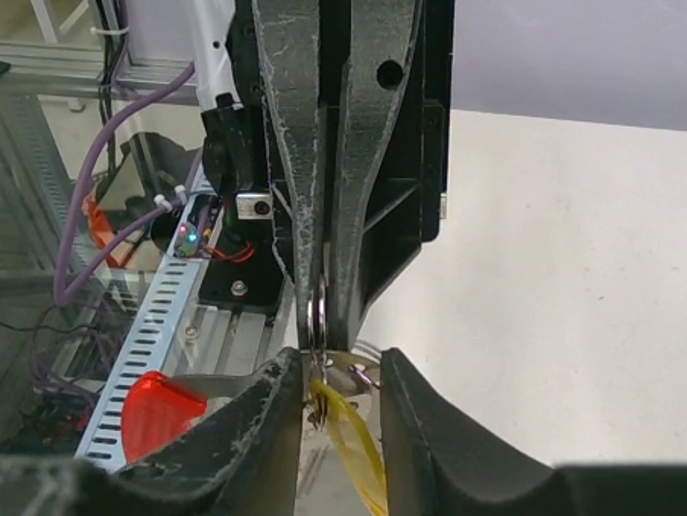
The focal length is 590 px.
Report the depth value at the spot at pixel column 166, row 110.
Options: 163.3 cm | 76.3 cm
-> 76.3 cm
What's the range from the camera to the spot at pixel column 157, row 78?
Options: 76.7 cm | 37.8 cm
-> 76.7 cm
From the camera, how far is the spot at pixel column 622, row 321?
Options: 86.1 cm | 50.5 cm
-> 50.5 cm
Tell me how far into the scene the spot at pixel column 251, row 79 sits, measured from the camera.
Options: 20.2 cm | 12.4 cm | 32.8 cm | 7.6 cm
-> 20.2 cm
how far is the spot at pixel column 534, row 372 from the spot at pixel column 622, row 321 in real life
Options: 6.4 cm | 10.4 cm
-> 10.4 cm
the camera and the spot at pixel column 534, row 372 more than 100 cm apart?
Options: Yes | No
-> No
